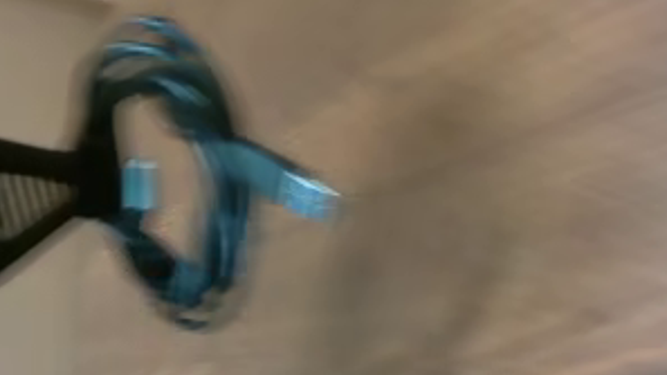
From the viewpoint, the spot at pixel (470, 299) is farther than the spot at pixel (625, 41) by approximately 5.3 centimeters.
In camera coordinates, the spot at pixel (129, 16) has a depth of 100.4 centimeters.
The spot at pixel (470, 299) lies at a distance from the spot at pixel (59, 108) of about 82.4 centimeters.
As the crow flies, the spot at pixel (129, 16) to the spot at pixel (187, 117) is 77.8 centimeters.
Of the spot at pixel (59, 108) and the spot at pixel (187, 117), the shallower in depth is the spot at pixel (187, 117).
